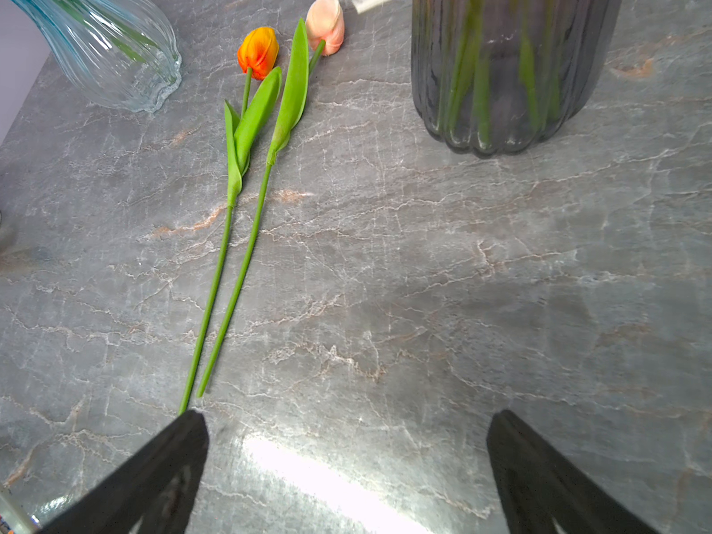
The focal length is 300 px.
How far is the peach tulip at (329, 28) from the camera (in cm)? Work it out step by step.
Real size ~ 3.3 cm
Edges: (306, 28), (345, 28)
Size in the image = 345 - 306 = 39 px
Distance from the camera = focal length * real size / size in the image = 300 * 3.3 / 39 = 25.4 cm
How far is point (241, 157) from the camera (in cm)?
26.1
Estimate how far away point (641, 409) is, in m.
0.14
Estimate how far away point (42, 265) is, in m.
0.34
